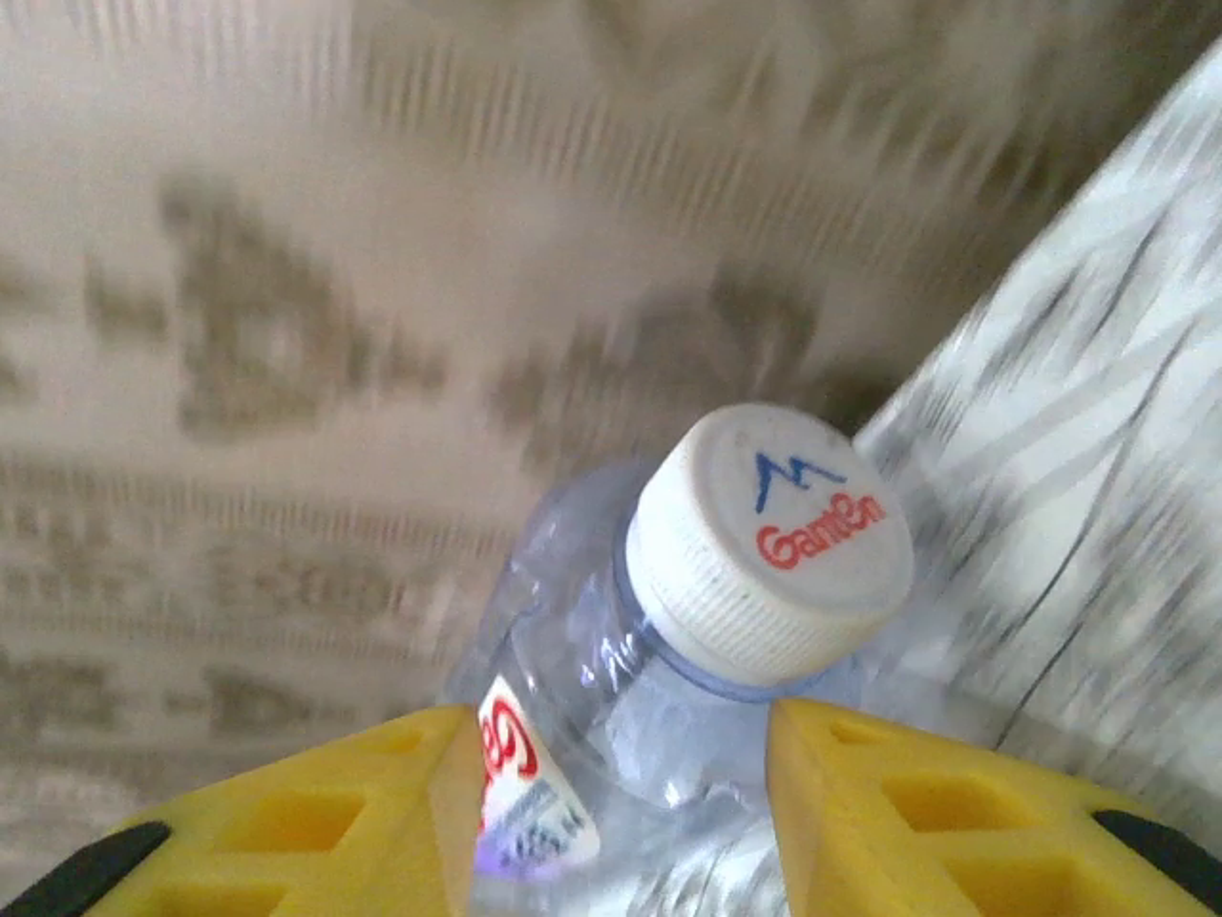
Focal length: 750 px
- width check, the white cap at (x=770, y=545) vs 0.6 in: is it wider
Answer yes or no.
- Yes.
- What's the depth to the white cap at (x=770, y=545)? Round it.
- 8 cm.
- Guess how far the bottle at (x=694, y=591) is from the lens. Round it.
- 8 cm.
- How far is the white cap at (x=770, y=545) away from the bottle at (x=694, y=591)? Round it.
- 1 cm.
